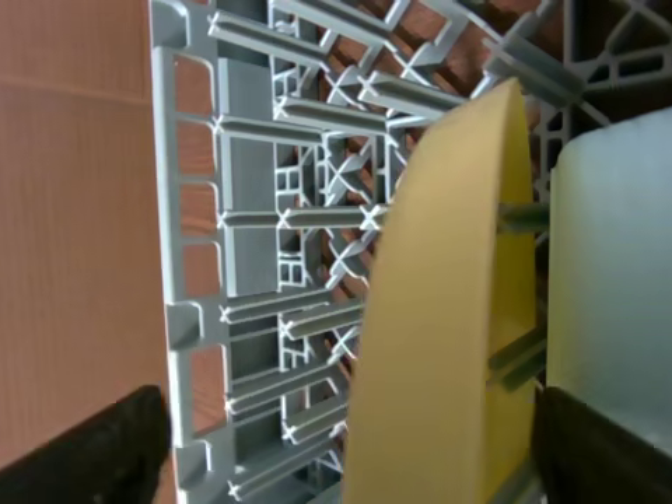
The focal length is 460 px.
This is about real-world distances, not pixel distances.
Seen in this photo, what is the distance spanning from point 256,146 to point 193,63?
6.6 centimetres

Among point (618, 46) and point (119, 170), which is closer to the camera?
point (618, 46)

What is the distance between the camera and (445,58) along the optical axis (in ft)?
0.816

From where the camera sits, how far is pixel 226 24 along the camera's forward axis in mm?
253

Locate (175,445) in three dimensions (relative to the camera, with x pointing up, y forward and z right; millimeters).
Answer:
(-128, 300, -106)

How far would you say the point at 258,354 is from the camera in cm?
33.9

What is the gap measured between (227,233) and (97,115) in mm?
222

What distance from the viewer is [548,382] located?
0.100 metres

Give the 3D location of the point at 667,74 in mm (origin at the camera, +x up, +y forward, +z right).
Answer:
(68, 171, 128)

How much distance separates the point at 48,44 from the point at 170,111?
0.208 meters

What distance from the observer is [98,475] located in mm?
76

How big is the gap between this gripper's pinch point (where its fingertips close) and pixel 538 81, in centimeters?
15.8

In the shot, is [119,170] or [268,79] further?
[119,170]

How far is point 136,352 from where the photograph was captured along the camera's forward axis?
0.472 m

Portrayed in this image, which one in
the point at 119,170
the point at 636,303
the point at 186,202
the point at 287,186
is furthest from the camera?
the point at 119,170

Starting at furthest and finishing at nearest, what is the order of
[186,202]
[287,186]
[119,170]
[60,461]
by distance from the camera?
[119,170]
[287,186]
[186,202]
[60,461]

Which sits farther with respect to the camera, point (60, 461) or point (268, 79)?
point (268, 79)

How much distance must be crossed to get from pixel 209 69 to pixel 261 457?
0.272m

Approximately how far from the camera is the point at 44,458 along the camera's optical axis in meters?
0.065

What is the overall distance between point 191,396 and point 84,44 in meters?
0.337

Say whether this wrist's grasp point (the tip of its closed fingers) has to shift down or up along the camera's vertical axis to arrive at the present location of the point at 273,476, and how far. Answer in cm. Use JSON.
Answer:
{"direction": "down", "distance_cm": 11.6}

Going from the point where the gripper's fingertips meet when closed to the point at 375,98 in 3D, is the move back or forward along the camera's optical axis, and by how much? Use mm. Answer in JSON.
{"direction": "forward", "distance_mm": 88}

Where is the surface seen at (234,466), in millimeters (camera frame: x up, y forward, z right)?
(-151, 318, -71)

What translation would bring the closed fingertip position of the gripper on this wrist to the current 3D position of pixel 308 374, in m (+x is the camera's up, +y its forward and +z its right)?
(-0.049, 0.214, -0.019)

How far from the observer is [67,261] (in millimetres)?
420

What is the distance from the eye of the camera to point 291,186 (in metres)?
0.327

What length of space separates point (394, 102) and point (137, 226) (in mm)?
359
